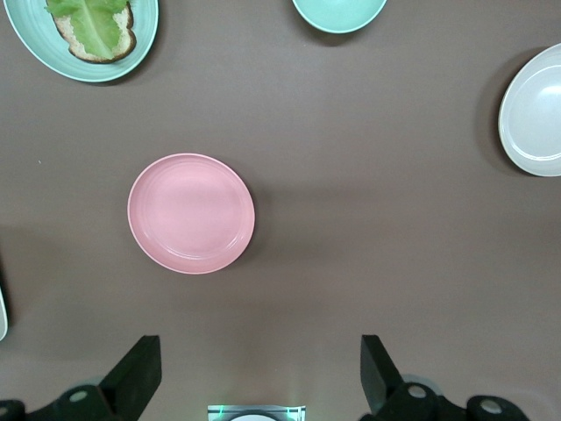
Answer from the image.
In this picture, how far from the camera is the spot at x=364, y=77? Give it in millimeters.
It's roughly 504 mm from the lens.
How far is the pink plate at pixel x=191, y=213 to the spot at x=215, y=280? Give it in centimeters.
It's about 12.5 cm.
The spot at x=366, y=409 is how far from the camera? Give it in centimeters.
Its depth is about 67.7 cm.
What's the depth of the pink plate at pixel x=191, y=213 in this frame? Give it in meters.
0.553 m or so.
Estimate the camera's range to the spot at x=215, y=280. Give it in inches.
Looks like 23.2 in.
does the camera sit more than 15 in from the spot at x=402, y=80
yes
